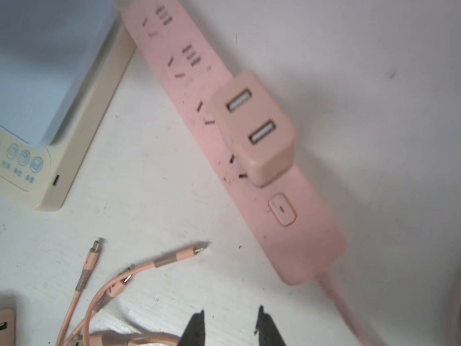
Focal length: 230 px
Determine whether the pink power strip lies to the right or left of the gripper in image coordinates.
right
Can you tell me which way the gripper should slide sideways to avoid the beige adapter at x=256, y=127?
left
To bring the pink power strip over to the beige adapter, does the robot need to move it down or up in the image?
up
